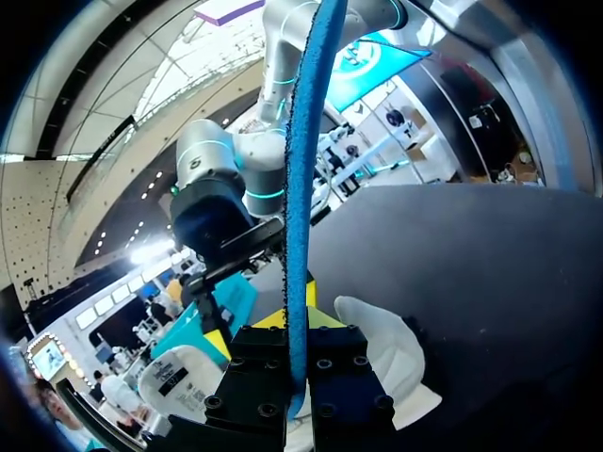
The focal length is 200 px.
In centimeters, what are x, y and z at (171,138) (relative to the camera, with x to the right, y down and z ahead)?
(-391.0, -281.5, 471.4)

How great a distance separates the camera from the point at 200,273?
7.96 inches

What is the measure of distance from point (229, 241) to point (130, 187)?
721.9 centimetres

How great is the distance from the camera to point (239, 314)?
1.778ft

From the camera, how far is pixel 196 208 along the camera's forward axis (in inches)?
5.97

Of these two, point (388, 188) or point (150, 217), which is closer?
point (388, 188)

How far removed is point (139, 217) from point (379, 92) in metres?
8.003

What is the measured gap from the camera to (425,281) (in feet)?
0.723

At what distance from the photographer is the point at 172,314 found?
3810 mm

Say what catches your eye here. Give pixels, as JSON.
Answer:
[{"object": "shoe", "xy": [386, 353]}]

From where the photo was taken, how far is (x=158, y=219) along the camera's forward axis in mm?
5872

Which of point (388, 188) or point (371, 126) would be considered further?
point (371, 126)

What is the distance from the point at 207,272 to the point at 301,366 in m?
0.171

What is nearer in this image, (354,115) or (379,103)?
(379,103)

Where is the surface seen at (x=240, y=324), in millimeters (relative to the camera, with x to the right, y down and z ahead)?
(-170, 270, 513)

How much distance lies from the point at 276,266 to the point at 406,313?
2.361 ft

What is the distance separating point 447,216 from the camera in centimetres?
28.1

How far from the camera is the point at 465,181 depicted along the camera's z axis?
1406 mm
